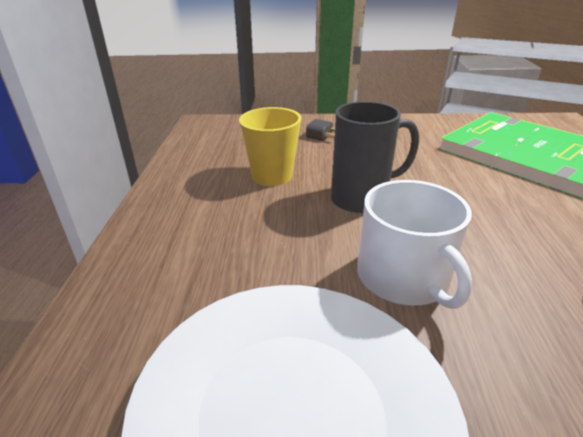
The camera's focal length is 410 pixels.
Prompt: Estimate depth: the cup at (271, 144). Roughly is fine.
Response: Its depth is about 20 inches.

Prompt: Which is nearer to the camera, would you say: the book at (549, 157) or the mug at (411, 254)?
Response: That would be the mug.

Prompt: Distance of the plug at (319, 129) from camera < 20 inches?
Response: No.

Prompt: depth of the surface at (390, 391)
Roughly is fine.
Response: Looks like 12 inches.

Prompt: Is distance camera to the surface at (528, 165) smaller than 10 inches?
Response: No.

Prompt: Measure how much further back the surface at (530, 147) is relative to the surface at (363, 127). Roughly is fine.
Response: The surface at (530, 147) is farther by 6 inches.

